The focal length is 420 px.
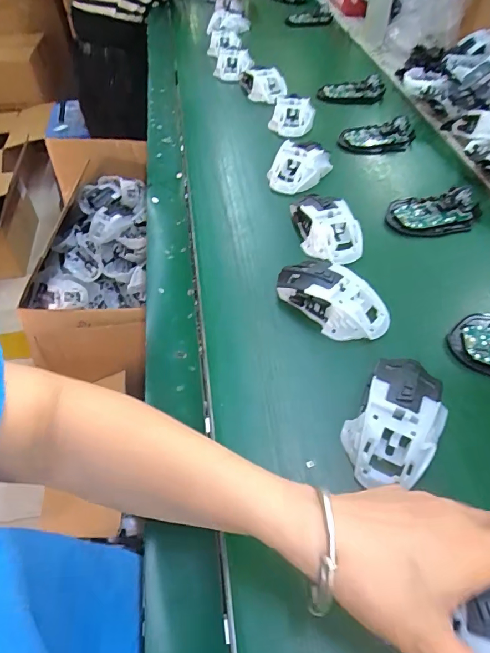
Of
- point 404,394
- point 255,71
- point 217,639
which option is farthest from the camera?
point 255,71

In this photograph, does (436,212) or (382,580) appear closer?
(382,580)

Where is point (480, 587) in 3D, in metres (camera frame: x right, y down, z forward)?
(0.113, 0.125, 0.203)

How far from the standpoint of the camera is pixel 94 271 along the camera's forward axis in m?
0.905

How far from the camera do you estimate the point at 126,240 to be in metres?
0.922

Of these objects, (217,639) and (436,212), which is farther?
(436,212)

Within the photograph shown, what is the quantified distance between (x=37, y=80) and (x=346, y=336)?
191.2cm

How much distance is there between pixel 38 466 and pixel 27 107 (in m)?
1.960

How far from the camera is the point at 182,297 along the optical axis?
441mm

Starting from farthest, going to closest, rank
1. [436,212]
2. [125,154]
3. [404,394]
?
[125,154]
[436,212]
[404,394]

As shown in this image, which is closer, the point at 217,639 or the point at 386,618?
the point at 386,618

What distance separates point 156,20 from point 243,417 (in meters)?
1.049

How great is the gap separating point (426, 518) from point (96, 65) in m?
1.272

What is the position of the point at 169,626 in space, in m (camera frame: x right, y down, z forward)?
(-0.047, 0.188, 0.266)

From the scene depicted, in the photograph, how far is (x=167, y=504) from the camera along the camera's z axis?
270mm

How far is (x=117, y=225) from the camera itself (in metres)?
0.945

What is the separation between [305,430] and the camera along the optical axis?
0.347m

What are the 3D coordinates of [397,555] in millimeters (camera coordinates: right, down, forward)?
(73, 110, 203)

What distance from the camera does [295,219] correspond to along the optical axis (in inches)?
20.04

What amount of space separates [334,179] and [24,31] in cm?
180.9

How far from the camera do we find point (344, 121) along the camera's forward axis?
732mm

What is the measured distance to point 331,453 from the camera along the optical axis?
0.335 m

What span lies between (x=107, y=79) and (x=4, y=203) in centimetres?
57.7
